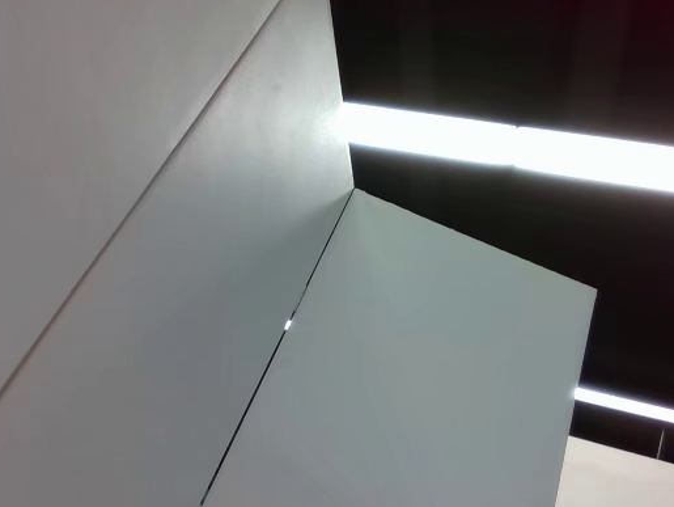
Of the two, the spot at pixel [13, 421] and the spot at pixel [532, 55], the one nearest the camera is the spot at pixel [13, 421].
The distance between the lens and the spot at pixel [543, 112] is 3.488 metres.
The camera's distance to the spot at pixel [560, 328] comes out to 1.146 metres.
Of the two, the spot at pixel [211, 349] and the spot at pixel [283, 300], the farther is the spot at pixel [283, 300].
The actual distance between the spot at pixel [543, 112] and the spot at pixel [673, 108] is close to 0.533 metres.
